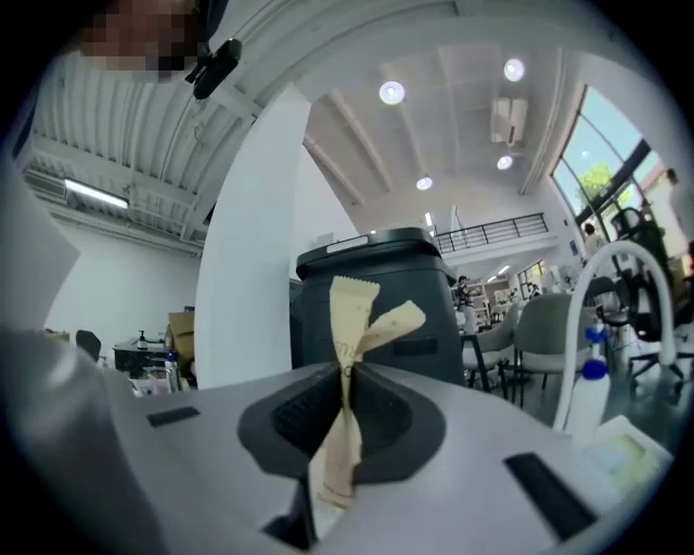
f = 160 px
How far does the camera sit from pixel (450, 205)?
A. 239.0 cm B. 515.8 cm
B
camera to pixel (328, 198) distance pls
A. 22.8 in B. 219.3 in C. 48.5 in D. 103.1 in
D
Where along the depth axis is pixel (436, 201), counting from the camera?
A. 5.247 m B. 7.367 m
A
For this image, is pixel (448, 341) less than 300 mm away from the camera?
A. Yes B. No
B
